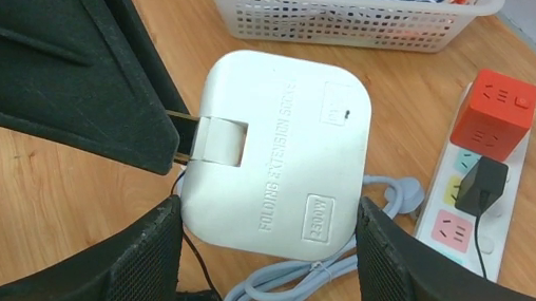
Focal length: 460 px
Wiping the photo from its right edge toward its left edge, which gets reached sooner, the white adapter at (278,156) or the plug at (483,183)?
the plug
Would moving the white adapter a bit to the right, as the camera sees it, bring it sideways closer to the white power strip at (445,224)?
yes
In a depth image where larger numbers mean farther from the camera, which would have the larger value, the plug or the white adapter?
the plug
